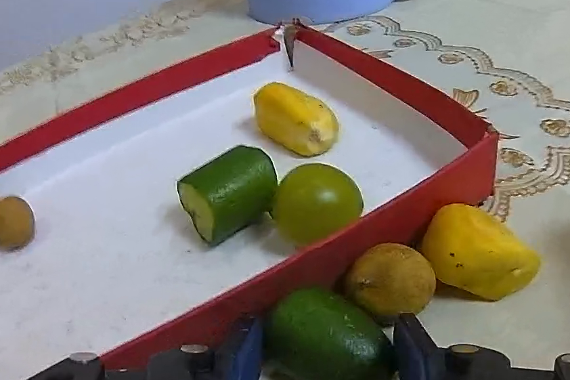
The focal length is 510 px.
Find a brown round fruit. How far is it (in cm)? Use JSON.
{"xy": [390, 282], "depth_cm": 16.9}
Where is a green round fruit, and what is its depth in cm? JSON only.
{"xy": [318, 202], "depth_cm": 19.6}
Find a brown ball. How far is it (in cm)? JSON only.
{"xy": [13, 223], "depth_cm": 22.0}
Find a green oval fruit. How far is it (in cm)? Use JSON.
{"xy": [328, 353], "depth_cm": 13.8}
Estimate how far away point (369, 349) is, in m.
0.138
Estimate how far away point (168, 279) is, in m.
0.207
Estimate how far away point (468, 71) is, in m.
0.330
